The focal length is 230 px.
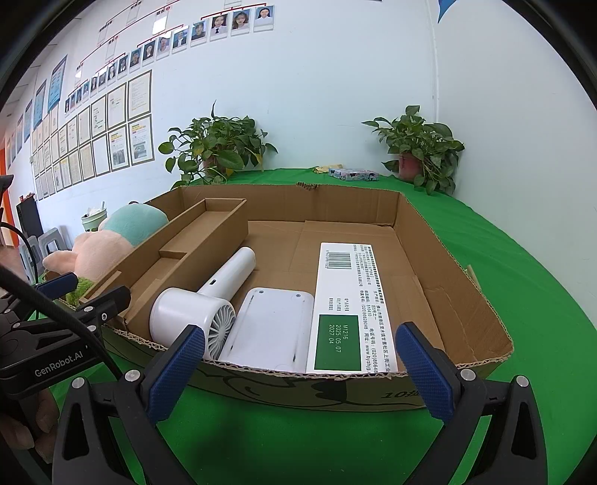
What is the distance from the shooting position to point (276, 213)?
427mm

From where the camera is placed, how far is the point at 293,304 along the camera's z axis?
0.651 ft

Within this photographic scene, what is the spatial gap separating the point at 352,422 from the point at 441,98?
130.6cm

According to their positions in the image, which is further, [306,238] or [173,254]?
[306,238]

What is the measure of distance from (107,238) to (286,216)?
0.310m

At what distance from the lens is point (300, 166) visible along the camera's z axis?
1125 mm

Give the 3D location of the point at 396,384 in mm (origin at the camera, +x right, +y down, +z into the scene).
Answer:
(51, 66, 99)

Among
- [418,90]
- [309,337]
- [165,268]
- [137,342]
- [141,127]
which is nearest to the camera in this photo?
[137,342]

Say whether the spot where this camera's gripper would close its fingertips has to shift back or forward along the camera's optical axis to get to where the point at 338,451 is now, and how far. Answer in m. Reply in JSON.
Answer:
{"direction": "back", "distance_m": 0.019}

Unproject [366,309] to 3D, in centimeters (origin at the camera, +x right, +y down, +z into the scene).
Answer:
(5.2, 3.9, 16.9)

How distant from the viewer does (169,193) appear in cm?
39.9

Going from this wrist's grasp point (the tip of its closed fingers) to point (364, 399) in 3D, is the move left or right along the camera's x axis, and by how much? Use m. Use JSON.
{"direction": "right", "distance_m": 0.037}

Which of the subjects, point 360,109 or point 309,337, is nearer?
point 309,337

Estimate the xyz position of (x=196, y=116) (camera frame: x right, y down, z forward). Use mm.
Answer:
(-586, -815, 1027)

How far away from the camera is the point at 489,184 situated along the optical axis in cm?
55.0

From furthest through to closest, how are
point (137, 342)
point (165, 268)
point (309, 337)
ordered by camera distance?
point (165, 268)
point (309, 337)
point (137, 342)

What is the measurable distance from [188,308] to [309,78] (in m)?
1.201

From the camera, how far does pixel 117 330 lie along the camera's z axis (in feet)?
0.370

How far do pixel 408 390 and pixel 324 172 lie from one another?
39.96 inches

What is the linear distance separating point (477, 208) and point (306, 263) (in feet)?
2.464

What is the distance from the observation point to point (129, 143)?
1121mm

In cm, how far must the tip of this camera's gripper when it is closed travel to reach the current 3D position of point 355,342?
4.4

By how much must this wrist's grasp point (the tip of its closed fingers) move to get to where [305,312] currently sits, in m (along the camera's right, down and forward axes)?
(0.004, 0.008, 0.060)

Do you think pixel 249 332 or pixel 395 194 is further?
pixel 395 194

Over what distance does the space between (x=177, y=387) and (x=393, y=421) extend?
0.146m

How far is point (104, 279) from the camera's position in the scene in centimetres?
16.5

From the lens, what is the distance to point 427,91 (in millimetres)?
811
